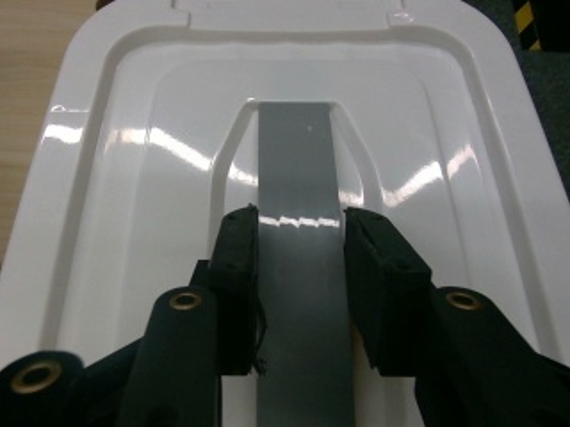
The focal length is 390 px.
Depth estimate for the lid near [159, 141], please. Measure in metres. Somewhere near 0.172 metres.
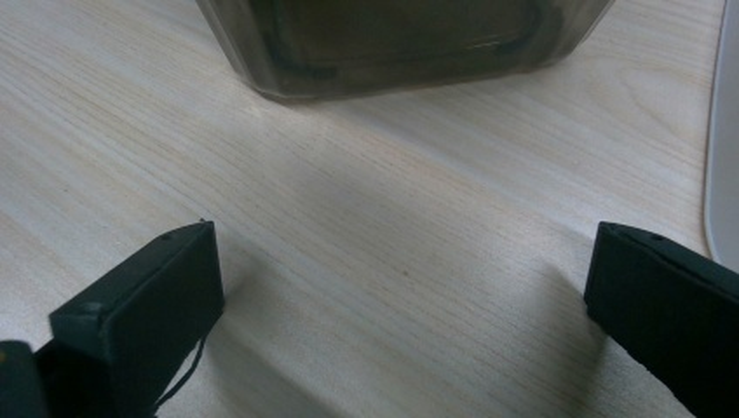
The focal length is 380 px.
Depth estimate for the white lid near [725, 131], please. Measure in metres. Somewhere near 0.122 metres.
